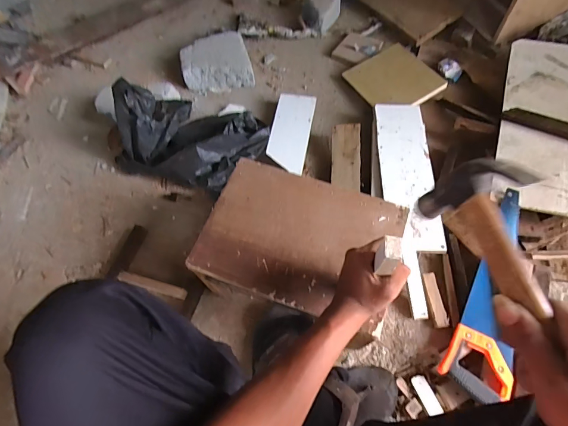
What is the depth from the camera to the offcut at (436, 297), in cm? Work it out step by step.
Edges: (424, 273), (442, 328)
Real span parallel to the image plane ~ 12.0 cm
Span in pixels = sqrt((442 - 424)**2 + (328 - 273)**2) = 58 px
Focal length ~ 350 px
Depth = focal length * real span / span in pixels = 350 * 12.0 / 58 = 72.4 cm
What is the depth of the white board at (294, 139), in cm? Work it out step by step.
Edges: (301, 95), (285, 169)
Real span parallel to the image plane ~ 20.1 cm
Span in pixels = sqrt((301 - 285)**2 + (169 - 95)**2) = 76 px
Depth = focal length * real span / span in pixels = 350 * 20.1 / 76 = 92.6 cm
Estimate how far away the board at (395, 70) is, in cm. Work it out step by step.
Edges: (342, 73), (447, 84)
Real span parallel to the image plane ~ 29.8 cm
Span in pixels = sqrt((447 - 342)**2 + (84 - 73)**2) = 106 px
Depth = focal length * real span / span in pixels = 350 * 29.8 / 106 = 98.4 cm
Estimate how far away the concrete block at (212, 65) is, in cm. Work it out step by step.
Edges: (181, 72), (250, 58)
Real span parallel to the image plane ~ 21.2 cm
Span in pixels = sqrt((250 - 181)**2 + (72 - 58)**2) = 70 px
Depth = focal length * real span / span in pixels = 350 * 21.2 / 70 = 106.0 cm
